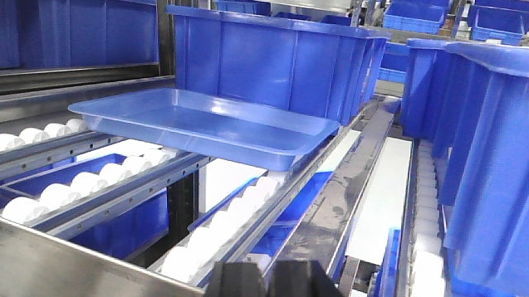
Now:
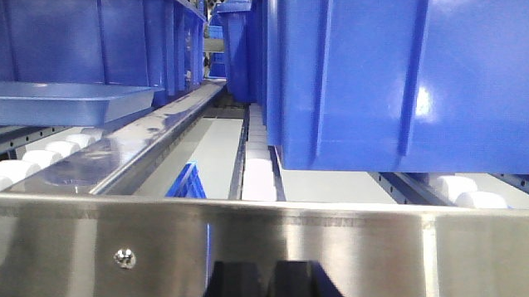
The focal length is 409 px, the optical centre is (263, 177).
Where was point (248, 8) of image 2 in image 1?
[442, 47]
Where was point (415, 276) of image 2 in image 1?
out of view
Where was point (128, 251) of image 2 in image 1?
out of view
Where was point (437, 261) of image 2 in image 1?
out of view
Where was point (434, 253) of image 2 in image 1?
out of view
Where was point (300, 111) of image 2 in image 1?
[488, 232]
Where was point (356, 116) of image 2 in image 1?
out of view
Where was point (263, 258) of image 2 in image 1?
out of view
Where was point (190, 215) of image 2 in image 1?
out of view
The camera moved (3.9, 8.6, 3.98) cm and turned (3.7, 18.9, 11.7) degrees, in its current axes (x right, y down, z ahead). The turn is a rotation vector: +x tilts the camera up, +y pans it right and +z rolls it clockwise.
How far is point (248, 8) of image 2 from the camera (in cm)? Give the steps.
In image 1: (442, 47)
Lens distortion: small
With the camera's turn undone = (442, 47) rotated by (-3.7, -18.9, -11.7) degrees = (272, 66)
Shift in y = 66 − 8 = 58 px
Pixels from centre = 66 − 177 = -111 px
Depth = (focal length × move down − pixels from centre × move ahead) / shift = (409 × 8.6 − (-111) × 3.98) / 58 = (3517.4 − (-441.78)) / 58 = 3959.18 / 58 = 68.3 cm
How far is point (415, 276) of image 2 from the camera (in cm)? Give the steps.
In image 1: out of view, so can't triangulate
Depth ≈ 18.9 cm
